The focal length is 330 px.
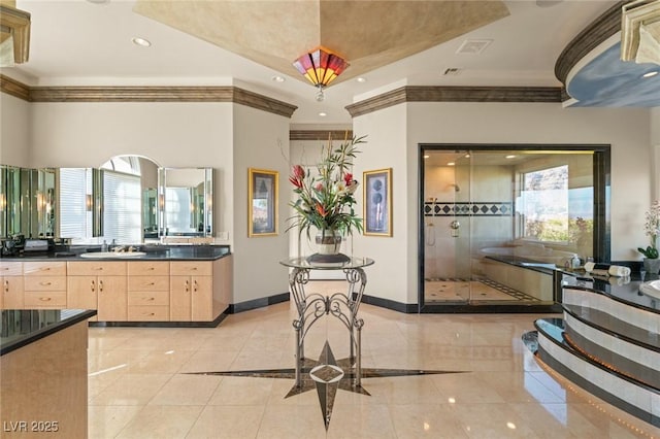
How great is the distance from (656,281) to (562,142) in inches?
86.1

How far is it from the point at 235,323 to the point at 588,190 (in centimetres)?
554

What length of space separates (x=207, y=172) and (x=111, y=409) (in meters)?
3.06

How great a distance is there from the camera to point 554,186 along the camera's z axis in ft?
17.6

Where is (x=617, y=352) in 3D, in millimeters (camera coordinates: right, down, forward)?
(2467, 1147, 2805)

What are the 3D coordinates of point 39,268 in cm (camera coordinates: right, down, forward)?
(-358, 60, 403)

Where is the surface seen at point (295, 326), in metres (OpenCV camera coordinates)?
(-0.29, 0.89, 2.71)

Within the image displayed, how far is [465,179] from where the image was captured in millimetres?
5426

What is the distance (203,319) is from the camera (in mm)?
4137

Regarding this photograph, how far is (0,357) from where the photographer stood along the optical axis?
3.71 feet

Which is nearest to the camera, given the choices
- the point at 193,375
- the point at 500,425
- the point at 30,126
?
the point at 500,425

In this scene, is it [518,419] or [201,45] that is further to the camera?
[201,45]

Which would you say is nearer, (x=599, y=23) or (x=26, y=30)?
(x=26, y=30)

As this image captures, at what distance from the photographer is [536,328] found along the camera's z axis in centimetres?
367

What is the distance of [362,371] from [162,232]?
344 centimetres

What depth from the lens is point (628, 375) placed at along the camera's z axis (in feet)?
8.27

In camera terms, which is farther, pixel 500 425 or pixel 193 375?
pixel 193 375

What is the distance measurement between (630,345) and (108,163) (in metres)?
6.27

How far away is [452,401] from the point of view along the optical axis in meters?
2.56

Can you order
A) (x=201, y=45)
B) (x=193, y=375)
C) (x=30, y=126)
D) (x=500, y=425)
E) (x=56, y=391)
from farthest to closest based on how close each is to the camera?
1. (x=30, y=126)
2. (x=201, y=45)
3. (x=193, y=375)
4. (x=500, y=425)
5. (x=56, y=391)

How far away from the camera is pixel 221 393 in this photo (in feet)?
8.75

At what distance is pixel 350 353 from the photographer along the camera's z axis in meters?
3.33

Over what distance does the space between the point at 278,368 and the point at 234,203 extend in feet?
8.31
